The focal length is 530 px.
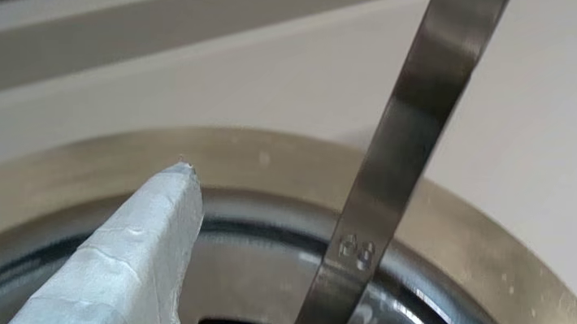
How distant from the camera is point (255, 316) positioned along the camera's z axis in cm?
17.4

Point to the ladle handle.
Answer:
[423,96]

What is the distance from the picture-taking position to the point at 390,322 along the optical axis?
0.564 ft

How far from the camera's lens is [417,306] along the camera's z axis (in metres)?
0.174

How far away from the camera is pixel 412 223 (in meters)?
0.190

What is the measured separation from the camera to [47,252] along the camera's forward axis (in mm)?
181
